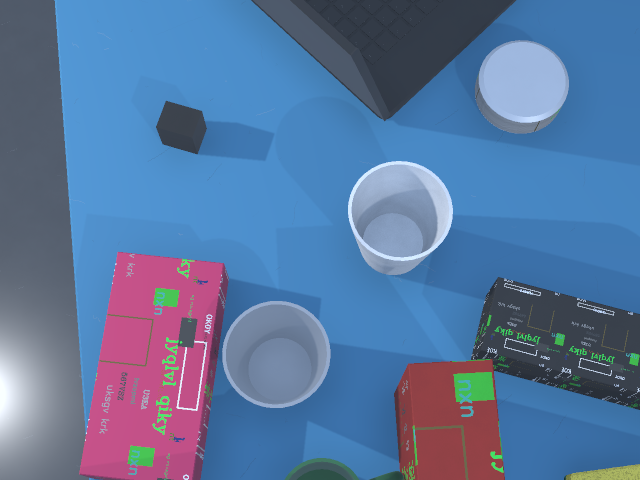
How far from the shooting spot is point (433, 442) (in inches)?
29.77

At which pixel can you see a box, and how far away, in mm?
(156, 369), 877 mm

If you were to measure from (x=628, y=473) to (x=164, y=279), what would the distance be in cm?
42.9

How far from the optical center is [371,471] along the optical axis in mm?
905

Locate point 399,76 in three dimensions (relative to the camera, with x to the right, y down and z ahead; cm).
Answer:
(7.7, -15.8, 99.9)

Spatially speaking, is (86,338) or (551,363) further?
(86,338)

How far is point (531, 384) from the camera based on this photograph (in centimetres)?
92.7

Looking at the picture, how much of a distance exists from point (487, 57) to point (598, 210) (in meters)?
0.178

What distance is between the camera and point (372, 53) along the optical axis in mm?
1005

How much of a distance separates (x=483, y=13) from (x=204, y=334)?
42.0 centimetres

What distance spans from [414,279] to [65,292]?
0.994 meters

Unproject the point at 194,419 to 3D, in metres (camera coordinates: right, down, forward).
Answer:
(-0.105, 0.150, 0.865)

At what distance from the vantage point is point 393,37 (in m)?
1.011

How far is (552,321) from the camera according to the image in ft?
2.860

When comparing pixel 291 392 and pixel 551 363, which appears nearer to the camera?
pixel 551 363

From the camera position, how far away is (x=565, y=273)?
0.956 metres

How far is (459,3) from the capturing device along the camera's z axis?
1.022 metres

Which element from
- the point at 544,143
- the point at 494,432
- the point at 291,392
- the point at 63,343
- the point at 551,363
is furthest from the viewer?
the point at 63,343
